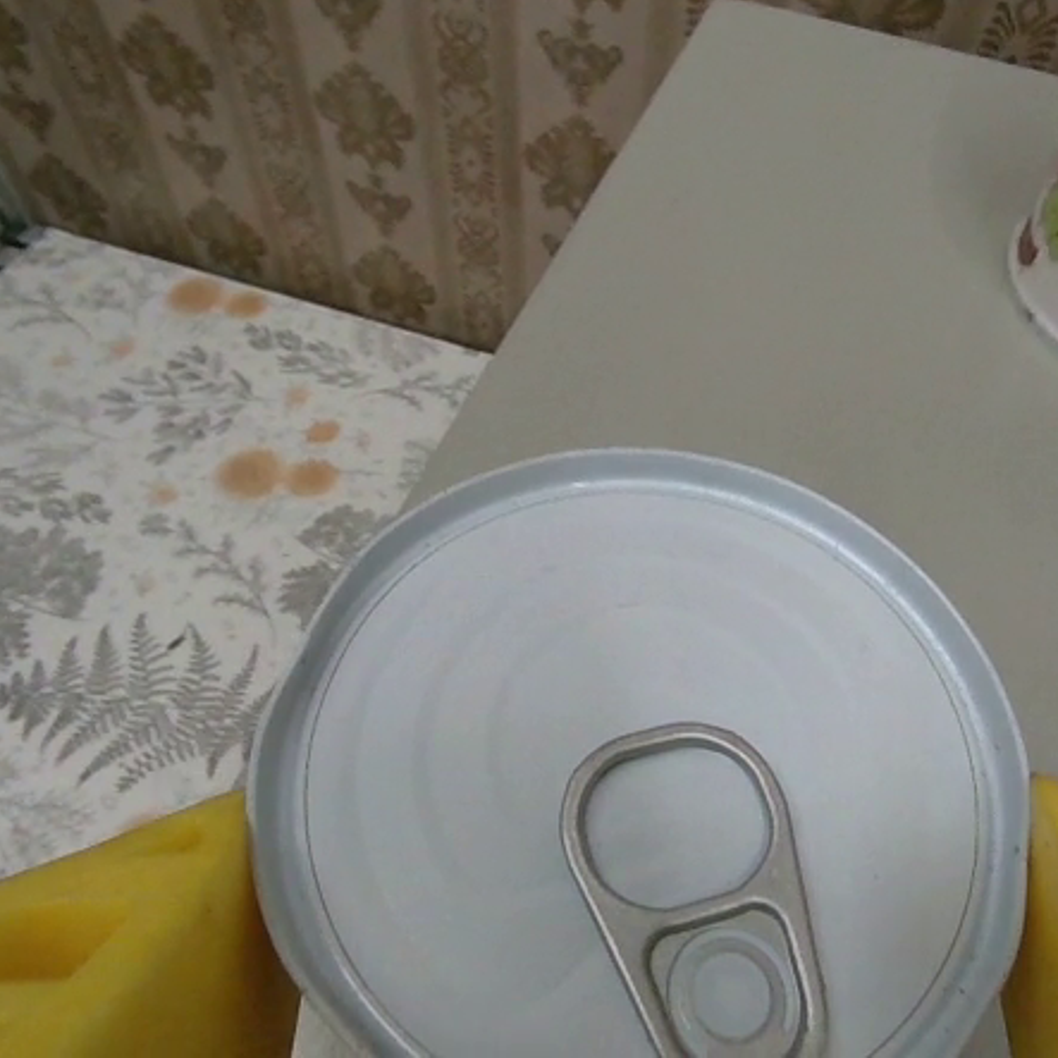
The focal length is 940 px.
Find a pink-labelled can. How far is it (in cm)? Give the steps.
Pixel: (638, 772)
Endpoints: (254, 753), (1023, 753)
Span in pixels = 1023 − 254 = 769 px
True span ≈ 7.4 cm
Distance = focal length × true span ÷ span in pixels = 940 × 7.4 ÷ 769 = 9.0 cm
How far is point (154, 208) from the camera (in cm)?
71.0
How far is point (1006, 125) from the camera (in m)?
0.27
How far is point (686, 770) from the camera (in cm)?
9.0
